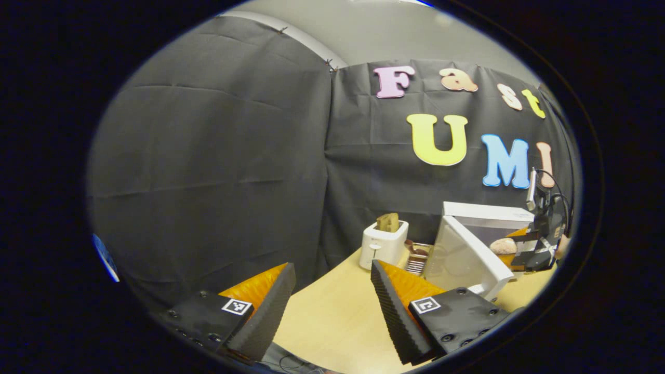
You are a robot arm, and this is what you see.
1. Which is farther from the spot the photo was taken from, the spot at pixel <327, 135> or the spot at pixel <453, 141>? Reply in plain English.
The spot at pixel <327, 135> is further.
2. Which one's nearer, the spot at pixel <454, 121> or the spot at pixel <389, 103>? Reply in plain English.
The closer one is the spot at pixel <454, 121>.
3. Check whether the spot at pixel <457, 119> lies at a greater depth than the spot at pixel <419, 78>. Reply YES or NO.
NO
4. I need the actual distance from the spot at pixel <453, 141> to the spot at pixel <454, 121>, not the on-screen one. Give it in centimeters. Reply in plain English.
Estimated: 14.1 cm.
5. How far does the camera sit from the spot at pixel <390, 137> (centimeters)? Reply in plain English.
85.5 cm or so.
